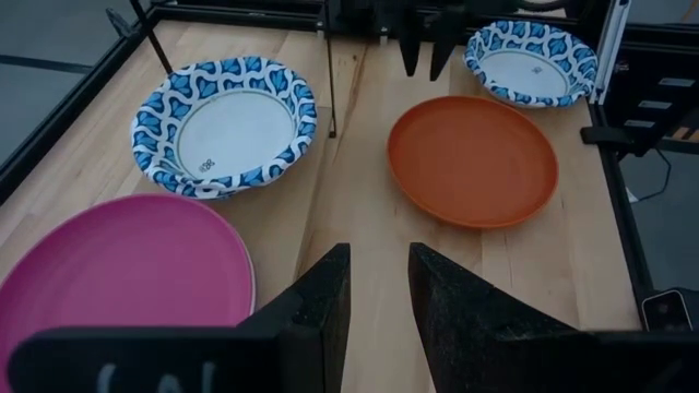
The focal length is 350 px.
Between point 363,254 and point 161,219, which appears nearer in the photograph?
point 161,219

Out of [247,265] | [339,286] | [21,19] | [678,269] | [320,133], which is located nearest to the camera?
[339,286]

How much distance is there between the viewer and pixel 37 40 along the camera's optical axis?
214.6cm

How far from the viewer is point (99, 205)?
0.308 metres

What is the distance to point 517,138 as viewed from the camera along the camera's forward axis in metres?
0.448

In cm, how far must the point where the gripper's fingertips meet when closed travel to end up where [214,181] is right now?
24.4

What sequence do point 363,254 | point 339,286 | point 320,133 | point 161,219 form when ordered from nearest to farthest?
point 339,286
point 161,219
point 363,254
point 320,133

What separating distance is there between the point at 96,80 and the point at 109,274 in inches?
15.32

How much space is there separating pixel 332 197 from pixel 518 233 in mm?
217

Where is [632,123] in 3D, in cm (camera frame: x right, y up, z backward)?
(52.0, 14.1, -64.7)

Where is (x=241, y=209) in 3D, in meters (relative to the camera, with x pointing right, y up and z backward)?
(-0.114, -0.009, -0.366)

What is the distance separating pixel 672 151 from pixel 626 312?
5.347 ft

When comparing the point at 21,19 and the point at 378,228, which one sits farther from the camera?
the point at 21,19

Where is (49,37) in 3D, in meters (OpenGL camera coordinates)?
(-1.870, 1.006, -2.167)

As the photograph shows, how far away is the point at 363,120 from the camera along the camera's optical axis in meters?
0.497

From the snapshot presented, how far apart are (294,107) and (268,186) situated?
9.0cm

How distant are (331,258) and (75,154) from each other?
53.5 centimetres

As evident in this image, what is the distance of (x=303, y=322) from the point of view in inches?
2.37

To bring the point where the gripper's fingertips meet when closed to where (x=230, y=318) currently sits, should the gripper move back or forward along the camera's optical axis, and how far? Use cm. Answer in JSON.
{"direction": "forward", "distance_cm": 17.3}

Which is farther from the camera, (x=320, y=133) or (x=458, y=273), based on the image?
(x=320, y=133)

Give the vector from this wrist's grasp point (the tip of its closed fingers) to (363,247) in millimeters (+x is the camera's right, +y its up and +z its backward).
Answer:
(2, -33, -281)

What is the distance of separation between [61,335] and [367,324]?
333 mm

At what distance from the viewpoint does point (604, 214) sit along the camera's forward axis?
1.346ft

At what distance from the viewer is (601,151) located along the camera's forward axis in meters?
0.463

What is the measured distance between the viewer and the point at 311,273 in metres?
0.082

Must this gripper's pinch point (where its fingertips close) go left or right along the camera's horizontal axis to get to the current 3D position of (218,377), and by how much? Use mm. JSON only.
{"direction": "left", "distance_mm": 23}

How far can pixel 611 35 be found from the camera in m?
0.492
